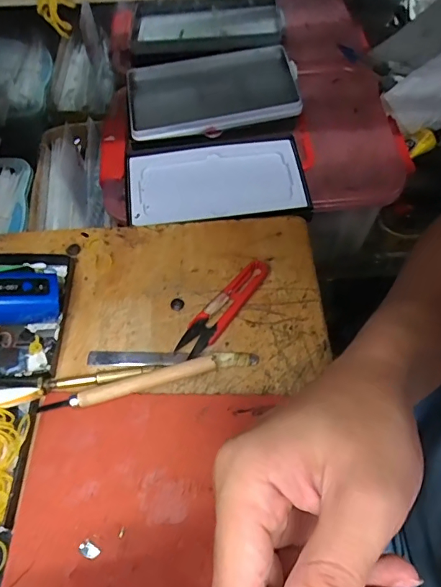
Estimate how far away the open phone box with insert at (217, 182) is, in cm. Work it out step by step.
Edge pixels: (127, 190), (303, 174)
True size ≈ 17.8 cm
Apparent size = √((303 − 127)² + (190 − 174)²) = 177 px
Focal length ≈ 450 px
Distance from the camera = focal length × true size ÷ apparent size = 450 × 17.8 ÷ 177 = 45.3 cm
